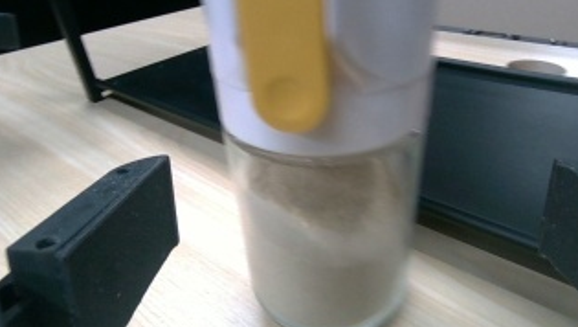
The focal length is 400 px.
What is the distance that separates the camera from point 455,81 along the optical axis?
0.36 m

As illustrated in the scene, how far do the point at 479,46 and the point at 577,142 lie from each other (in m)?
0.28

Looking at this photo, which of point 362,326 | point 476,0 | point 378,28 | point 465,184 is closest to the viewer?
point 378,28

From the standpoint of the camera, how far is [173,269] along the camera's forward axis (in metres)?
0.21

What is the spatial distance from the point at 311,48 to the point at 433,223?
0.15 meters

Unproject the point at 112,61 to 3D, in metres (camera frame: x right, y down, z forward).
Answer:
(-0.225, -0.131, 0.523)

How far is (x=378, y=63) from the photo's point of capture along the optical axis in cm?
11.5

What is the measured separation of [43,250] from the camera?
0.201 ft

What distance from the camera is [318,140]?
125 millimetres

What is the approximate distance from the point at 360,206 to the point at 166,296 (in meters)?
0.11

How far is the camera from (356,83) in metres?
0.12

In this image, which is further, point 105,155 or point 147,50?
point 147,50

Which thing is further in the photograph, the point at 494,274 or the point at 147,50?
the point at 147,50

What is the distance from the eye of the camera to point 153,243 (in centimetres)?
8.6

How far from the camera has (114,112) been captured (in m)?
0.38

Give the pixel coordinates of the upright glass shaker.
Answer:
(327,133)

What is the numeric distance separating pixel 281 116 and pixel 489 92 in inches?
11.25

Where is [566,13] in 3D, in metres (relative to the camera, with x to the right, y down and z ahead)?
(0.893, -0.481, 1.192)
